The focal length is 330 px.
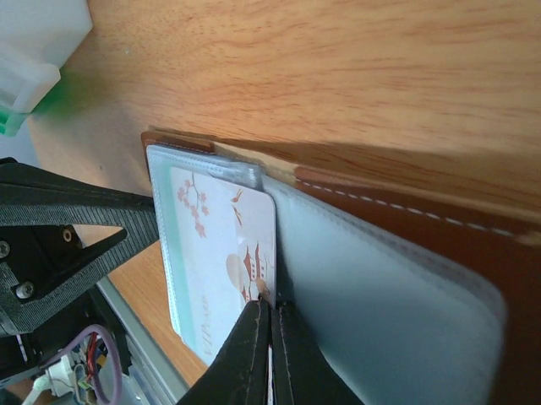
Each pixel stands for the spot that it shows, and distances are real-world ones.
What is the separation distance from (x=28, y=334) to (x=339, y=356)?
0.38 meters

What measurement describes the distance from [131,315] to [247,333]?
285 millimetres

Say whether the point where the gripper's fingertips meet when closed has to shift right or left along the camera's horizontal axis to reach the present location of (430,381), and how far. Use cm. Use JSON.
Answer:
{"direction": "right", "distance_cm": 3.3}

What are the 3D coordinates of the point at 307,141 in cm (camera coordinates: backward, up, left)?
(-8.0, 1.4, -0.9)

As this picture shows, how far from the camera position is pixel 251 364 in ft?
0.20

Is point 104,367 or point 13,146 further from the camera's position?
point 13,146

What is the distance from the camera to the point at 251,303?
87 mm

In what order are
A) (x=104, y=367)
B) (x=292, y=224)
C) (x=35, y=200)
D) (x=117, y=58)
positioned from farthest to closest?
(x=104, y=367), (x=117, y=58), (x=35, y=200), (x=292, y=224)

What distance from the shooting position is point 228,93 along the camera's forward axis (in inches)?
3.85

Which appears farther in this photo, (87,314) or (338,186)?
(87,314)

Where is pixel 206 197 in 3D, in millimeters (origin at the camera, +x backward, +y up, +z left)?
(-107, 1, 20)

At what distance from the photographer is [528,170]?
0.158 ft

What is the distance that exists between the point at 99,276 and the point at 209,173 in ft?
0.27

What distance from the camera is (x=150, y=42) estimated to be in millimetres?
126

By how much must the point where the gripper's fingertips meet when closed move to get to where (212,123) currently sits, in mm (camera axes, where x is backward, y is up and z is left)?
(-13, 59, 19)

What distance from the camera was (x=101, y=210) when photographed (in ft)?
0.45

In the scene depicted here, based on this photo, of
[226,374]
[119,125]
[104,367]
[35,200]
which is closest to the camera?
[226,374]

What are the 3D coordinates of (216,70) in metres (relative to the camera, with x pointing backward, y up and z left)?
(-0.099, 0.039, 0.015)

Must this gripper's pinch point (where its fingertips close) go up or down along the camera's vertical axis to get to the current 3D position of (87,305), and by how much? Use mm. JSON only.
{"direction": "down", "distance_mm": 84}

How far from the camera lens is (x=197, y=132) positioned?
0.12m

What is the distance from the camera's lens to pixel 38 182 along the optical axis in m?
0.14

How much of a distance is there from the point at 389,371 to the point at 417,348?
12 mm

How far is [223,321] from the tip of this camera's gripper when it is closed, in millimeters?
31

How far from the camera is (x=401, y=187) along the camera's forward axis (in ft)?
0.21

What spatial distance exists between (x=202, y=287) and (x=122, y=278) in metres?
0.19

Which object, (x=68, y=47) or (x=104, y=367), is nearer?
(x=68, y=47)

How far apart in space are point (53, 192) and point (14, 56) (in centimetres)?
6.2
